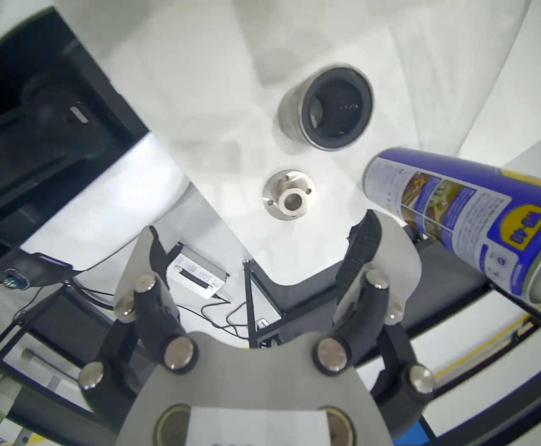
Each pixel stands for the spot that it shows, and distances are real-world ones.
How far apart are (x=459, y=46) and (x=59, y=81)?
0.731 metres

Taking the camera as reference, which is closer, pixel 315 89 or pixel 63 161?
pixel 315 89

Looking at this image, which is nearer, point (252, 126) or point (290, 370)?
point (290, 370)

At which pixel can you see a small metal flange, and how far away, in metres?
(288, 201), 0.210 metres

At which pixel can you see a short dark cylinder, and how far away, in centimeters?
(327,111), 17.9 centimeters

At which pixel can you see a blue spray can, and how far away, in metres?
(461, 211), 0.117 metres

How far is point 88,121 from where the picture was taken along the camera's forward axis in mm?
471

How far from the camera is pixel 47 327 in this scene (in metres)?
0.920

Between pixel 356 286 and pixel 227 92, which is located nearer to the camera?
pixel 356 286

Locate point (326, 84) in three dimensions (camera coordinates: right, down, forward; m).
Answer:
(0.041, -0.085, 0.124)

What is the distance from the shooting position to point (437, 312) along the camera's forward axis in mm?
672

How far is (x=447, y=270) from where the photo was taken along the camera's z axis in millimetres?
598

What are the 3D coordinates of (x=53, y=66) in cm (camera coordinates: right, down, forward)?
(-48.0, -35.0, 41.4)

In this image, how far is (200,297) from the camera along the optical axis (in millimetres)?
1013

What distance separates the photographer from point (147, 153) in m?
0.442

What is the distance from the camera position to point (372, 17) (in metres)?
0.160

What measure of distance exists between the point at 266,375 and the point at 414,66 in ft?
0.878

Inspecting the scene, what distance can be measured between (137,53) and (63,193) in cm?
47.3

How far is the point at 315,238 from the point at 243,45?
0.689ft

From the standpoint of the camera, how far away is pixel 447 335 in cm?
148.4
